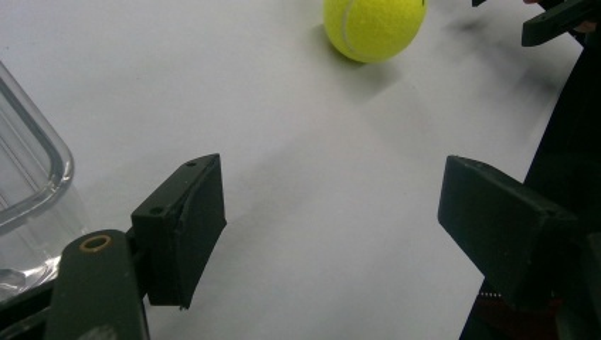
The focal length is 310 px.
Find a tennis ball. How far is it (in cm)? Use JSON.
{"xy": [372, 26], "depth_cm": 18.1}
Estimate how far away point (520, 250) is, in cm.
7.1
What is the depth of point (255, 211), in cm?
15.0
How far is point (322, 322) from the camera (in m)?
0.139
